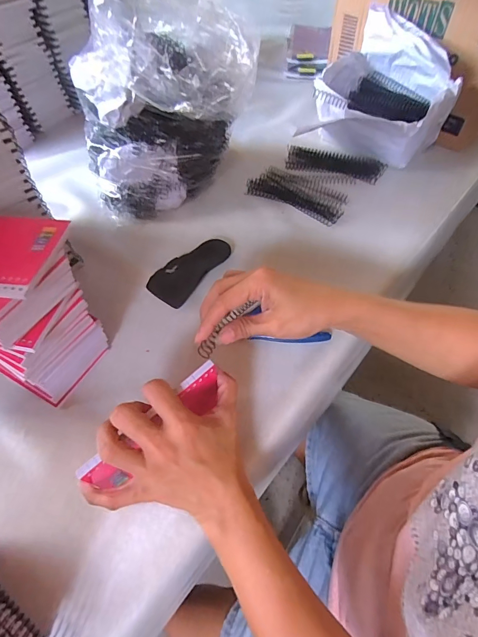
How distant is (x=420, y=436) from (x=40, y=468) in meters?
0.450

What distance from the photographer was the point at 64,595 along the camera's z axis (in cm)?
28.4

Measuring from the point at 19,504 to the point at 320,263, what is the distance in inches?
16.86

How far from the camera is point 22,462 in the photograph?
1.139 feet

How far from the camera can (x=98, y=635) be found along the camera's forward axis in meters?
0.268

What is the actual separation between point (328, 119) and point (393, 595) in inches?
24.85

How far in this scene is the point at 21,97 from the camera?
0.655m

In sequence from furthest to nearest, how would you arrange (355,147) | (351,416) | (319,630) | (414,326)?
(355,147) → (351,416) → (414,326) → (319,630)

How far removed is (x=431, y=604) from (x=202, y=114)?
451 millimetres

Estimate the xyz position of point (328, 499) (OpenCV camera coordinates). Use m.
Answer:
(0.118, 0.237, 0.474)

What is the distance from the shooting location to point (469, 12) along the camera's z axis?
494 mm

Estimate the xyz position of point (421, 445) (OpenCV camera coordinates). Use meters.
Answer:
(0.233, 0.162, 0.462)

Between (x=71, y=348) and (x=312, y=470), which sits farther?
(x=312, y=470)

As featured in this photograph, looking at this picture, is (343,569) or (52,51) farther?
(52,51)

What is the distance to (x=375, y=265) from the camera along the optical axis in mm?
487

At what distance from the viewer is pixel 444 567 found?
0.257 meters

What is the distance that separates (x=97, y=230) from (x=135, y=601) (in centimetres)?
45.4

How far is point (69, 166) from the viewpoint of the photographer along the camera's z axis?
25.03 inches

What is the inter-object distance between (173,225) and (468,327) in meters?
0.401

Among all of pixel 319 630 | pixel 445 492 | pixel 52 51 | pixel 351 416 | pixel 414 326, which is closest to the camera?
pixel 319 630

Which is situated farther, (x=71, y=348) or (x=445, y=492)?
(x=71, y=348)

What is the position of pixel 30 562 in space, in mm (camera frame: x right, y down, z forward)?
(-171, 201, 298)

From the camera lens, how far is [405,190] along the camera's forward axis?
1.883ft
